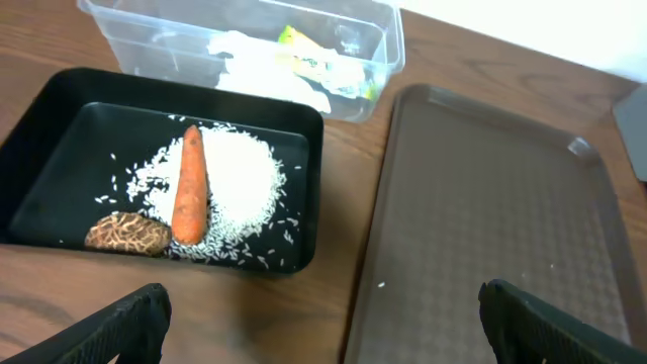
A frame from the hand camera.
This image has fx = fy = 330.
<question>Please find the distance between the orange carrot-like stick near [189, 210] and the gripper's fingertips. Report lengths in inches. Tell me briefly.</question>
<answer>roughly 8.7 inches</answer>
<question>What is the forward (approach-axis) distance from the jaw tips to the black tray near [99, 110], in inches? Tell me briefly.</question>
<answer>11.0 inches in the pointing direction.</answer>
<question>sideways offset the black tray near [99, 110] vs gripper
Report lengths in inches. Tell me briefly.</question>
<answer>Approximately 9.7 inches to the left.</answer>
